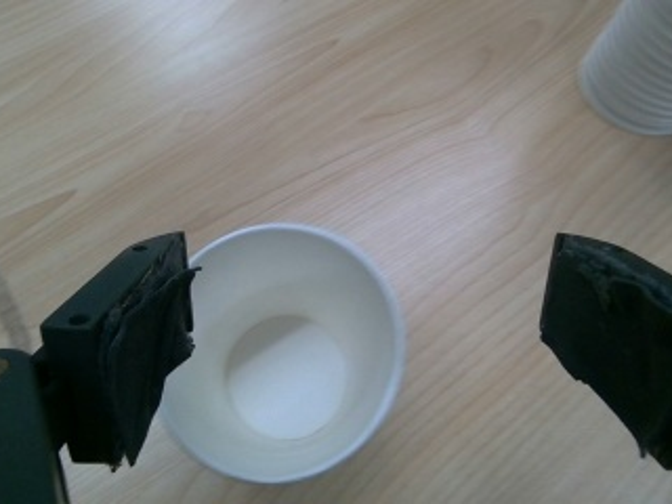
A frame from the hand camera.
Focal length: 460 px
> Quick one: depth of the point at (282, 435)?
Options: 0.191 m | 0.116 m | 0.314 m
0.191 m
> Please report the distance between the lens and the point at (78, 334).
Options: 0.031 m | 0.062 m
0.062 m
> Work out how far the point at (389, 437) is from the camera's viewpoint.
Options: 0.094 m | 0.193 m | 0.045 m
0.193 m
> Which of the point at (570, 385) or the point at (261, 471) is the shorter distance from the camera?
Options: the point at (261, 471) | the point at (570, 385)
the point at (261, 471)
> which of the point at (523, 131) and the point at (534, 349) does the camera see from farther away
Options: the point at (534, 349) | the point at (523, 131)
the point at (523, 131)
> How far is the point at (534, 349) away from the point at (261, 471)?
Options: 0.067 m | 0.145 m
0.145 m
